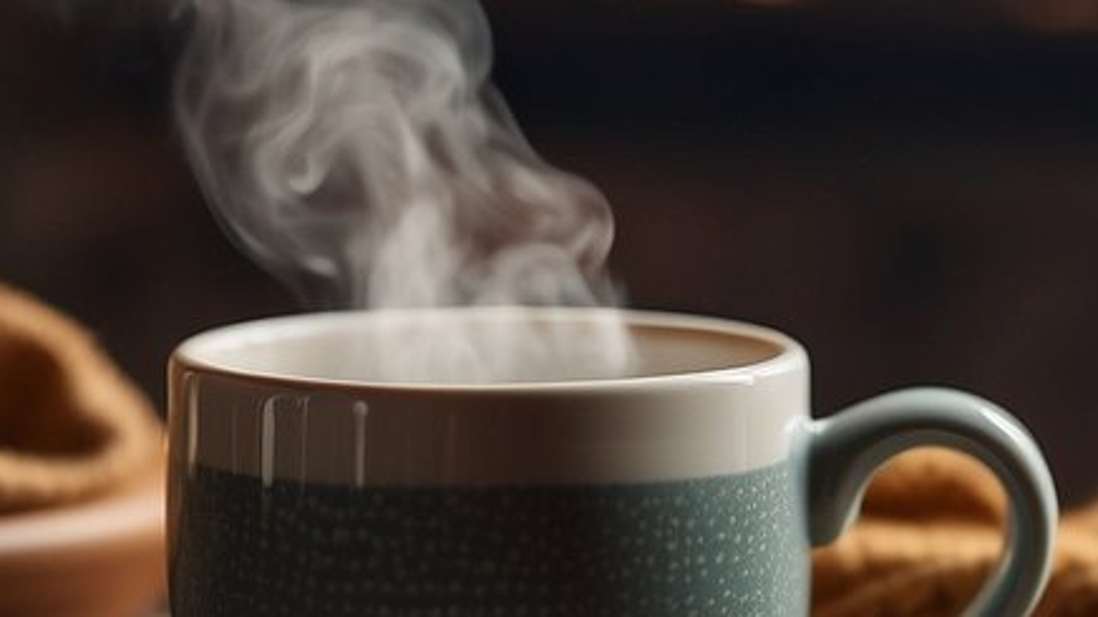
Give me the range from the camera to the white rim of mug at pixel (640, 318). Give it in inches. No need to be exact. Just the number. 27
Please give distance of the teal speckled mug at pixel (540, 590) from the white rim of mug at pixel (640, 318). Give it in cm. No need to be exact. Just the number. 7
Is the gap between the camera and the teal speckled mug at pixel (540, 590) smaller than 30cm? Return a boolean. False
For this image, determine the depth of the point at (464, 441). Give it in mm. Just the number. 619
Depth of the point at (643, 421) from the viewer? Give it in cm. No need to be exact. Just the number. 62
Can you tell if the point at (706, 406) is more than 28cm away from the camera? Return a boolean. True
